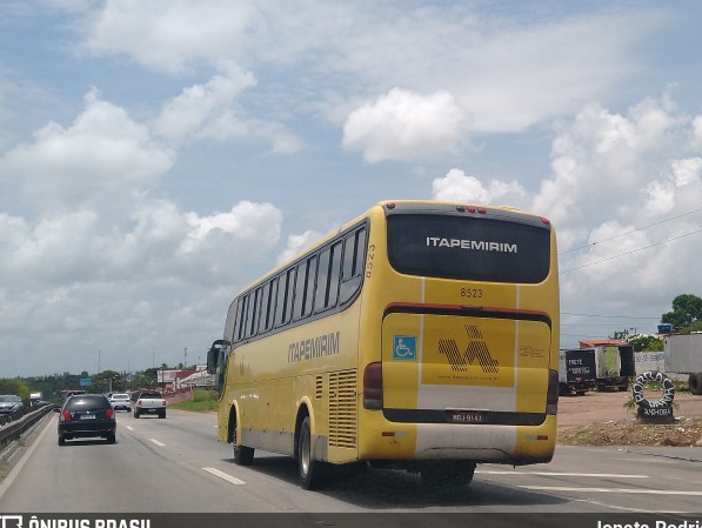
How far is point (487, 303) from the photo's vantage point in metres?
12.5

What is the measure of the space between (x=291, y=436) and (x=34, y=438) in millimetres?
22307

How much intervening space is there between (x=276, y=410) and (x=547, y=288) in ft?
20.0

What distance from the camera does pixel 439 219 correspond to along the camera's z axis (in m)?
12.6

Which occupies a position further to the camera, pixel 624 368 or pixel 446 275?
pixel 624 368

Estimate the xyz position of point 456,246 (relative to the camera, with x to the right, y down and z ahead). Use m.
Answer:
(1.43, -0.24, 12.56)

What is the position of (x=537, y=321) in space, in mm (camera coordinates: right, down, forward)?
(2567, 791, 12750)

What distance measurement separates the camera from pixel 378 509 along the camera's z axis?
12.0 m

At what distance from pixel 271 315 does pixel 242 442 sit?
3.34 metres

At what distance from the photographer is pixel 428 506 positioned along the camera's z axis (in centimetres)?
1231

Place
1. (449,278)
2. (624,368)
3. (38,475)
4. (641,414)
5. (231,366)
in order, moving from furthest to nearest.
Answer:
(624,368) → (641,414) → (231,366) → (38,475) → (449,278)

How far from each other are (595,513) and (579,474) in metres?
6.32

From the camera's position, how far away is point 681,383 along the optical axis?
64.3 meters

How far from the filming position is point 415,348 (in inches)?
480

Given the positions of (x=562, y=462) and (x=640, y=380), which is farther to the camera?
(x=640, y=380)

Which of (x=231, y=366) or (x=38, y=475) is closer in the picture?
(x=38, y=475)

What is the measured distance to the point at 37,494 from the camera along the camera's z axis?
14.4m

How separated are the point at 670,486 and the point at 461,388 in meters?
4.78

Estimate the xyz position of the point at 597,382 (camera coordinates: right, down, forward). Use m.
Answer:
(18.34, 8.82, 68.93)

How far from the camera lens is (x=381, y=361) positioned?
12034 millimetres

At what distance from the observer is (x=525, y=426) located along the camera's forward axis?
12.5 metres

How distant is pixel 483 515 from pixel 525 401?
1951 millimetres

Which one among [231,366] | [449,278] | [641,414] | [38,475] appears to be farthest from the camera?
[641,414]
